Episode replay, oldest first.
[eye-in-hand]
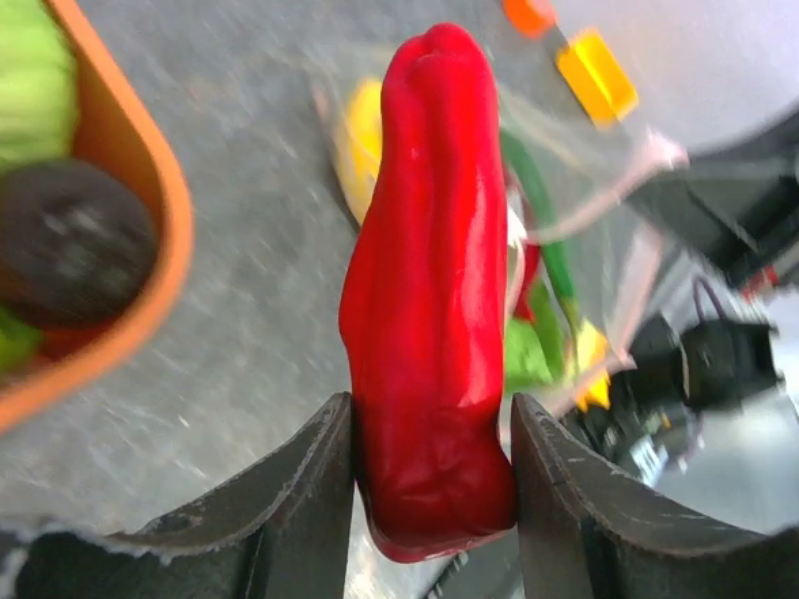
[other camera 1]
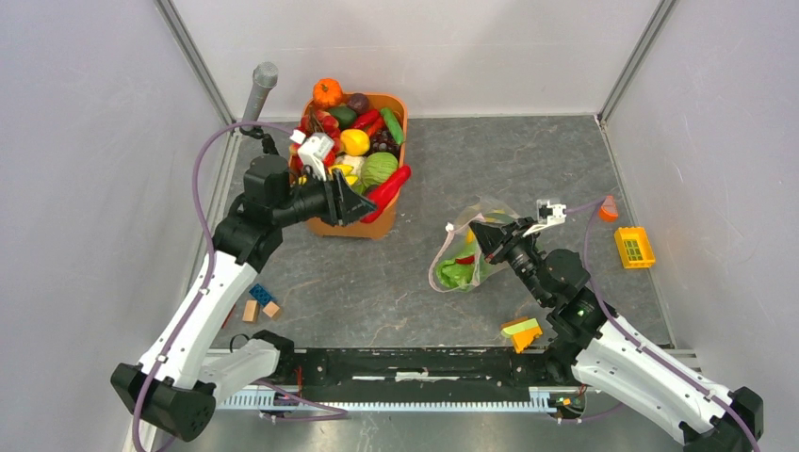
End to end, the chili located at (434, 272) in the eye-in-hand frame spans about 0.135 meters.
